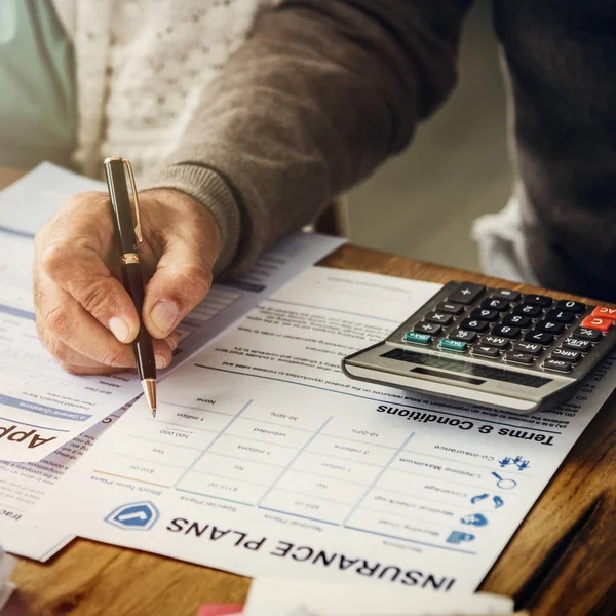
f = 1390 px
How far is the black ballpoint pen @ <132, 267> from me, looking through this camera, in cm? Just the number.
70.6

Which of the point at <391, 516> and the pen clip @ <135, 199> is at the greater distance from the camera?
pen clip @ <135, 199>

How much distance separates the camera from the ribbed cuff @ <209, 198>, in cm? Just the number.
77.7

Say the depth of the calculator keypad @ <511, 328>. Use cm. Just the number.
68.0

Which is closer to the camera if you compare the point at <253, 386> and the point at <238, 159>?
point at <253, 386>

